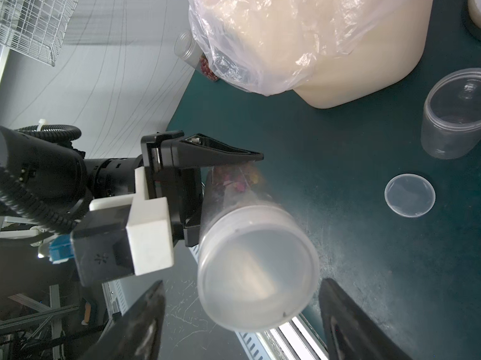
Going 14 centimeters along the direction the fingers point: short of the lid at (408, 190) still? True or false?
true
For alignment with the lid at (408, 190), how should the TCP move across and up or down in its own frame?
right by 23.2 centimeters / down by 6.3 centimeters
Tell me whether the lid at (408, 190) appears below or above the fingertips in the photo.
above
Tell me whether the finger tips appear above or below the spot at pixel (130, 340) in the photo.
above
